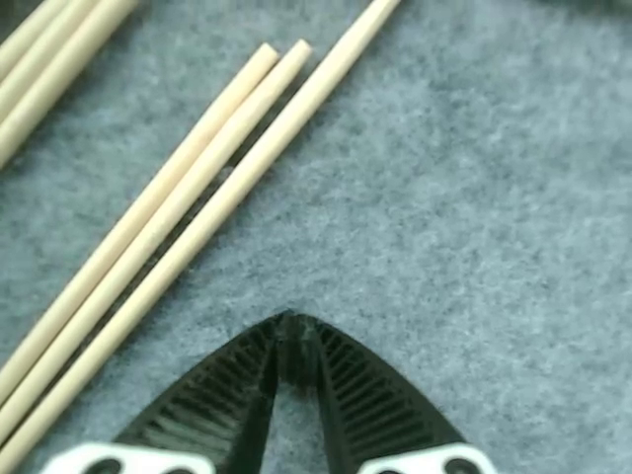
Input: Is the separation between point (284, 105) and the camera under 0.21 meters?
A) No
B) Yes
Output: B)
Input: Is the separation between point (243, 207) and the camera under 0.3 meters?
A) No
B) Yes
Output: B)
Input: Is the separation between point (612, 41) and the camera under 0.2 meters?
A) Yes
B) No
Output: A)
Input: Is the separation between point (360, 72) and the camera under 0.072 meters?
A) No
B) Yes
Output: A)
Input: Is the separation between point (397, 324) and the camera under 0.062 meters?
A) No
B) Yes
Output: A)
